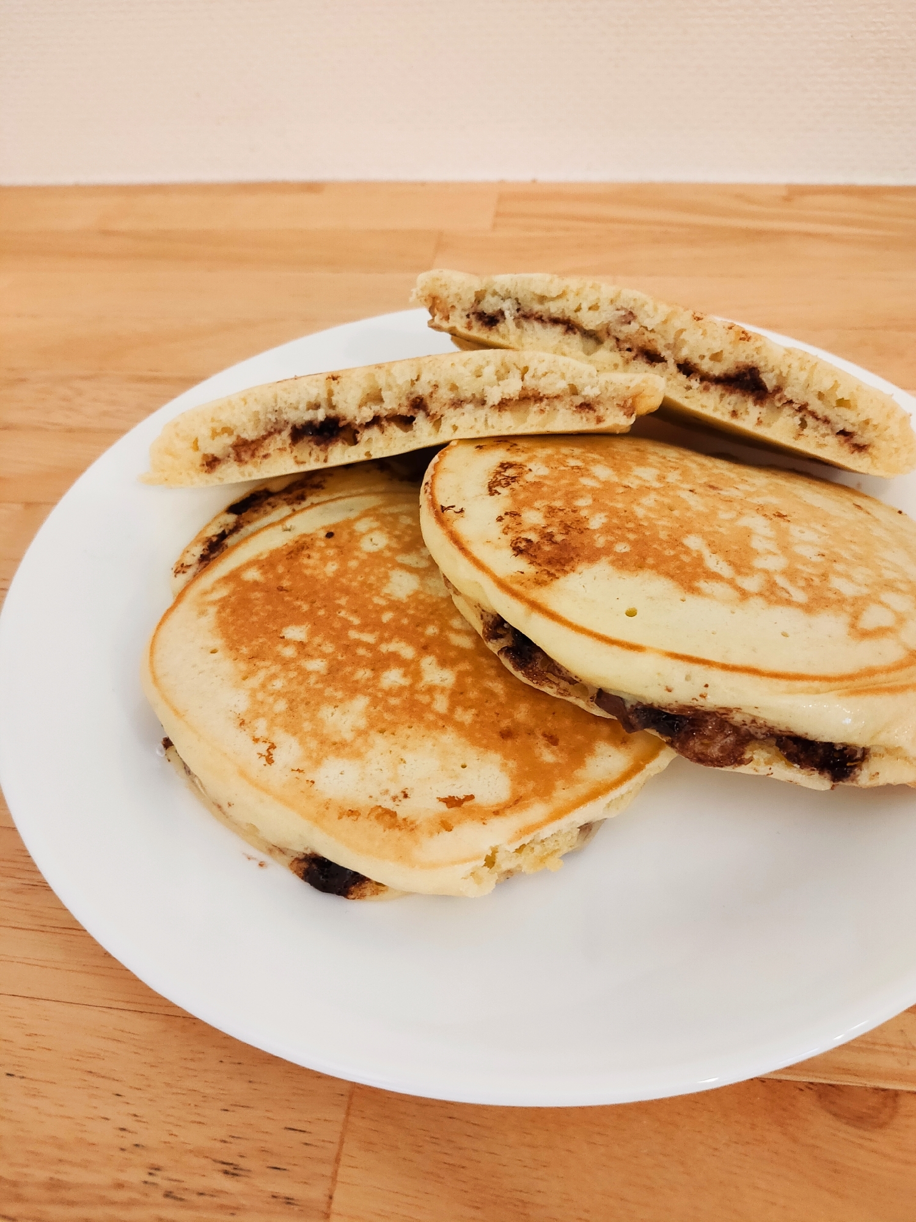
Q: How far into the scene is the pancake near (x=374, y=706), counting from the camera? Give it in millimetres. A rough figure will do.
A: 247 millimeters
